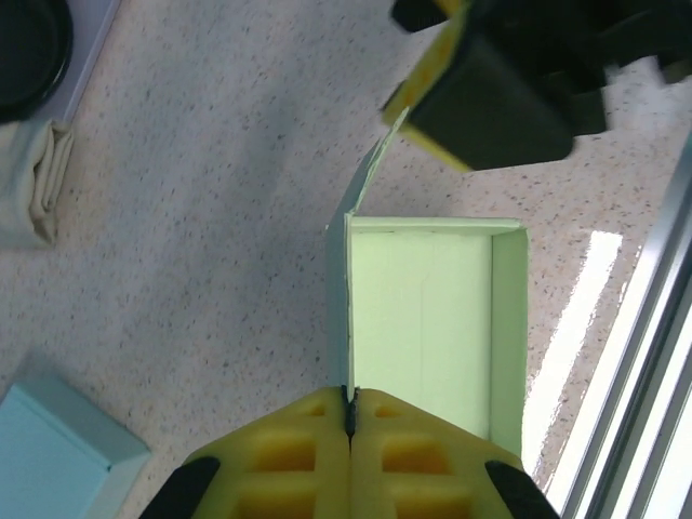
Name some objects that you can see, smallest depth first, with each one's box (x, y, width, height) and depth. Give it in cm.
1. light blue box: [0, 377, 150, 142], 30.0 cm
2. beige folded cloth: [0, 121, 74, 128], 32.7 cm
3. black round lid: [0, 0, 72, 123], 37.1 cm

